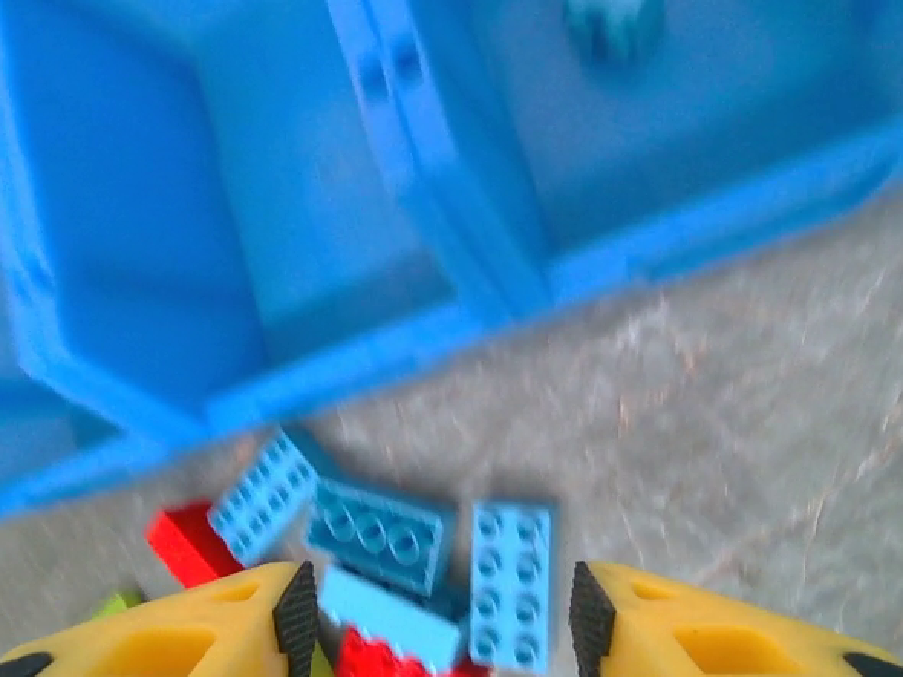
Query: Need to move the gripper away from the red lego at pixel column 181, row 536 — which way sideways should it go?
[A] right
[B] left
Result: A
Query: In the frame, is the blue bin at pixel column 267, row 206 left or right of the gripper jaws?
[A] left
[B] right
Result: A
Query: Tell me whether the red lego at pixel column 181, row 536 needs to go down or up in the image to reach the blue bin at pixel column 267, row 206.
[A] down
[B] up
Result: B
